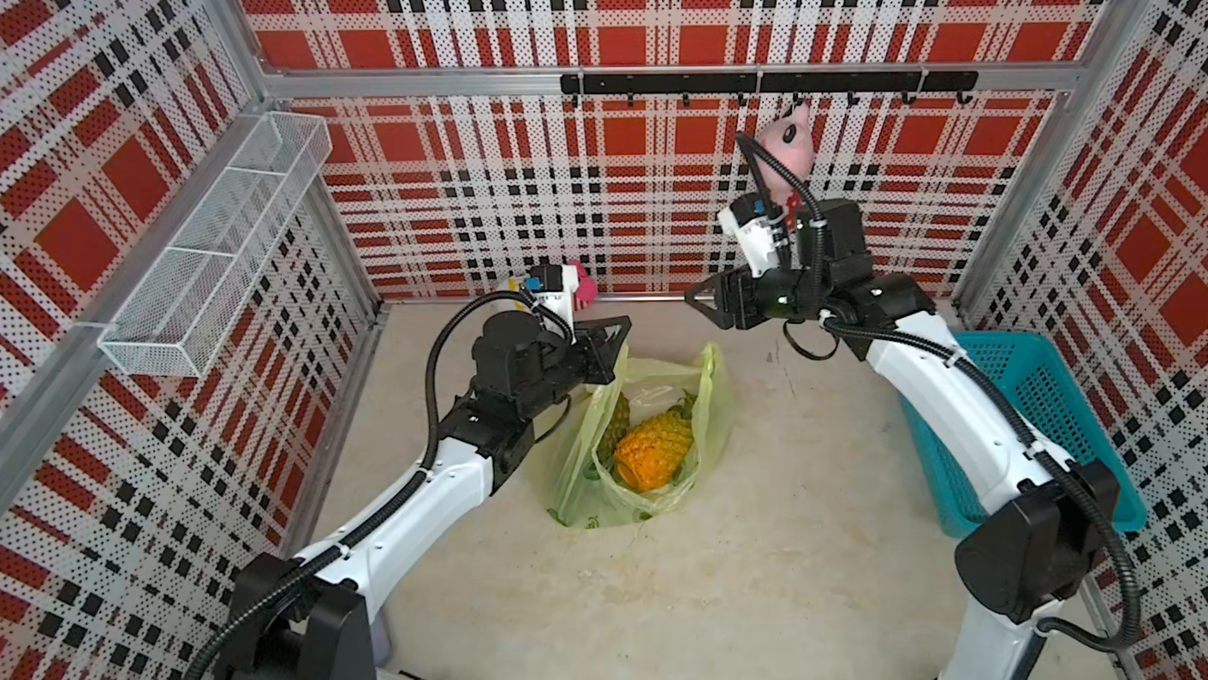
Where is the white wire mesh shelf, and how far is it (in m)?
(178, 319), 0.698 m
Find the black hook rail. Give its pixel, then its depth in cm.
(795, 82), 90.3 cm
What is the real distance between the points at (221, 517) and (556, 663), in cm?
49.0
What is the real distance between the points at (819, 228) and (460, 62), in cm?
60.6
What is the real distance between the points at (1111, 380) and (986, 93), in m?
0.463
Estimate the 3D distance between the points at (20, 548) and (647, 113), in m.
0.900
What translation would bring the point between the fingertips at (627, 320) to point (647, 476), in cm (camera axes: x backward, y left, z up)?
-12.1, -2.6, -21.9
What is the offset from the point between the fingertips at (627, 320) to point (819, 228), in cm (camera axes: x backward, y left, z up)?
16.7, -19.5, 8.1
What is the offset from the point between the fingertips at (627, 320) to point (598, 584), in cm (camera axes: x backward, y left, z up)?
-9.6, 4.3, -36.6
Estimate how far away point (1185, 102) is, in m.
0.767
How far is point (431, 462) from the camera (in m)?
0.562
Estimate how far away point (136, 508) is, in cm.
70.1
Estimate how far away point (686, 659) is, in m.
0.832
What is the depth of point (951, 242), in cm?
118.6
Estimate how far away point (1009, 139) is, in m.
1.014
